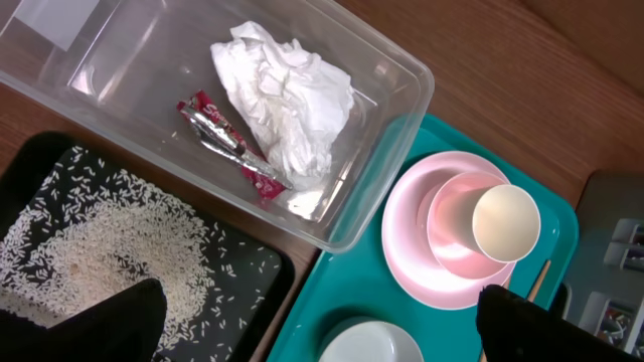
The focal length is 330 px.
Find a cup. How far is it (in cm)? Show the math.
Location: (488, 217)
Endpoints: (472, 249), (502, 184)
Span in pixels = √((502 − 472)² + (249 − 184)²) = 72 px
True span ≈ 7.0 cm
Depth = focal length × true span ÷ span in pixels = 330 × 7.0 ÷ 72 = 32.1 cm
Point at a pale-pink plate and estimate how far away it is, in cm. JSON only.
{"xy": [444, 291], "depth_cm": 39.4}
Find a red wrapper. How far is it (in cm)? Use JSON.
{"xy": [269, 187], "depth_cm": 34.4}
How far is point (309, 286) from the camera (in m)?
0.362
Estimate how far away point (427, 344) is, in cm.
39.8
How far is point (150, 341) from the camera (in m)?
0.087
